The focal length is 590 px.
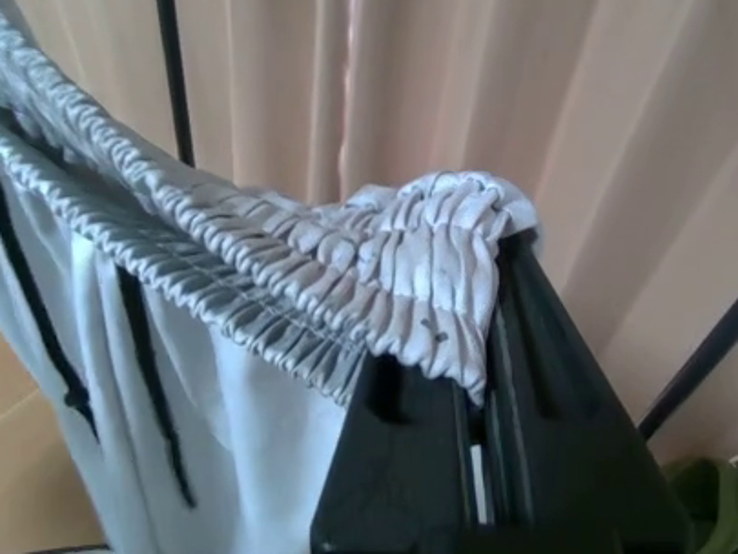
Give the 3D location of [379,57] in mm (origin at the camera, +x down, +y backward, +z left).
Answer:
(-284, -758, -15)

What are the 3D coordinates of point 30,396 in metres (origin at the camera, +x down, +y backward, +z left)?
(0.204, -1.057, 0.577)

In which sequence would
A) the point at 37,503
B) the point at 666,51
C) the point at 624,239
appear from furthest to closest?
the point at 37,503
the point at 624,239
the point at 666,51

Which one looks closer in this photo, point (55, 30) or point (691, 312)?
point (691, 312)

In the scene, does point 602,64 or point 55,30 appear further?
point 55,30

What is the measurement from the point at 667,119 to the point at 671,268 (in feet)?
0.67

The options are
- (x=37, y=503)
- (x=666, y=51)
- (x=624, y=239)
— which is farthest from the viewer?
(x=37, y=503)

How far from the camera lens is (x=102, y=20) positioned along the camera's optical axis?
3.265ft

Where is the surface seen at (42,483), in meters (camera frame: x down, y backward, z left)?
(0.324, -0.970, 0.509)

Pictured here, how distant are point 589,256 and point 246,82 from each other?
1.825 feet

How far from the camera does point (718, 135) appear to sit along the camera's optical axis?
590mm

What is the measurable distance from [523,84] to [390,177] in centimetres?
27.6

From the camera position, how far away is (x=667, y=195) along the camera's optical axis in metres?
0.67

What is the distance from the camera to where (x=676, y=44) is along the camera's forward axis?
1.847 feet

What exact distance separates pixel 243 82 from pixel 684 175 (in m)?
0.62

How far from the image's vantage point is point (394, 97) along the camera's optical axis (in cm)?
78.2

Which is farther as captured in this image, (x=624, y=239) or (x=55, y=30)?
(x=55, y=30)

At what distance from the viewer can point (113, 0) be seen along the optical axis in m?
0.96

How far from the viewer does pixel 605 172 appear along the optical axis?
0.70 metres

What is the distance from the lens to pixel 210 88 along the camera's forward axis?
3.306 feet

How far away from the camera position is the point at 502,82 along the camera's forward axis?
0.69 metres

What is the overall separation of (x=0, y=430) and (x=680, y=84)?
3.673ft

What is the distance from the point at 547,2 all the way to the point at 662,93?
0.16m
